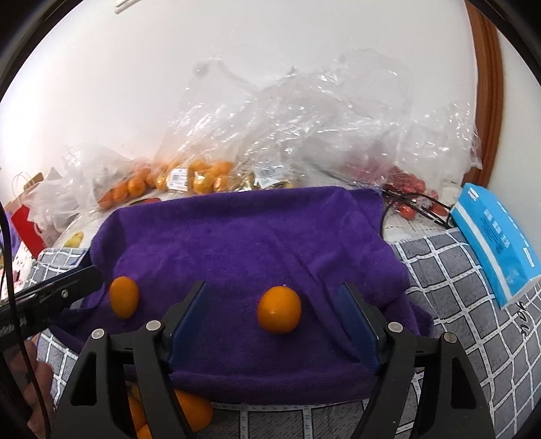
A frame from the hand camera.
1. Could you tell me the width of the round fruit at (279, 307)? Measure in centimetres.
3.1 centimetres
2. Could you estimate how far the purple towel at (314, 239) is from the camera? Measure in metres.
0.219 metres
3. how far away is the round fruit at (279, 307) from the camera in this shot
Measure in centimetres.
13.5 centimetres
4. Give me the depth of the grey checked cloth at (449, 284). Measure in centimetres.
15.2 centimetres
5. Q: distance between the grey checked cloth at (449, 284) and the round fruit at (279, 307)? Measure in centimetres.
17.7 centimetres
